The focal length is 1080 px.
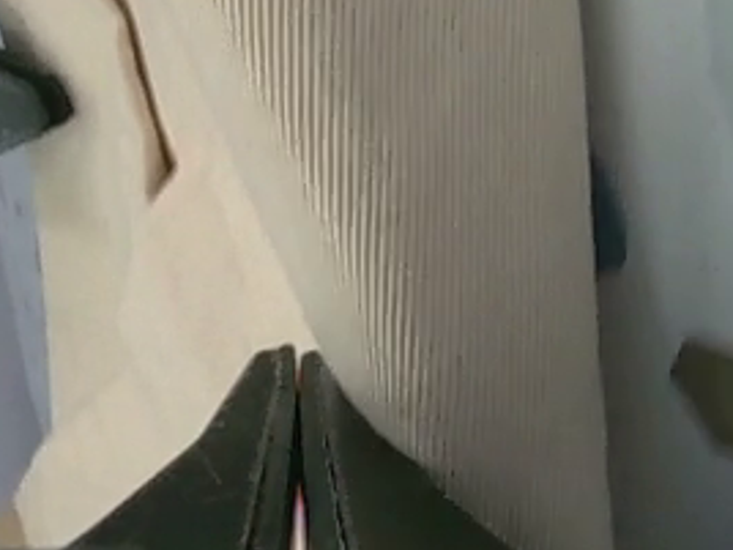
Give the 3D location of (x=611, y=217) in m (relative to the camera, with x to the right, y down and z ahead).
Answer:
(0.024, -0.006, 0.107)

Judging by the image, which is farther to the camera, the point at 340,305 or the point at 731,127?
the point at 340,305

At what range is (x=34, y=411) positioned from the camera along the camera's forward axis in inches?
33.17

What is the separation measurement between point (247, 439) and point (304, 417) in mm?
12

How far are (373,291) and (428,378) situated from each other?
1.1 cm

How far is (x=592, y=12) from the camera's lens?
0.102 meters

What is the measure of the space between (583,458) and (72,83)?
18.7 centimetres

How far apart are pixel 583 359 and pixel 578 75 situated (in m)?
0.029

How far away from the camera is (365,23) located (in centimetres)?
10.6

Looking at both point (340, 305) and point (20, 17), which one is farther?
point (20, 17)

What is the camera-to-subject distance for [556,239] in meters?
0.110

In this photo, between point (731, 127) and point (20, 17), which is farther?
point (20, 17)

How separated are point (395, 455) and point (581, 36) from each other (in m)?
0.044

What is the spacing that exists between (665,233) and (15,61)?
8.66 inches

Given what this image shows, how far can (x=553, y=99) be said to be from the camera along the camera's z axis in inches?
4.18

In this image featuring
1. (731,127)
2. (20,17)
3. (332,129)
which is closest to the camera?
(731,127)

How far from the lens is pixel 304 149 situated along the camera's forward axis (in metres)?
0.109

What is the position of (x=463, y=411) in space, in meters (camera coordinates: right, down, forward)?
(0.010, 0.014, 0.112)

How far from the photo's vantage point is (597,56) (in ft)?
0.337

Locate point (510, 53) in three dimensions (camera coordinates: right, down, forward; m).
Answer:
(0.014, -0.022, 0.106)

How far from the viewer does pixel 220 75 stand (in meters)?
0.114

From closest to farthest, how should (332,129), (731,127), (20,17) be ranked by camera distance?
(731,127), (332,129), (20,17)

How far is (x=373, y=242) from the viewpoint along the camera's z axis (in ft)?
0.356
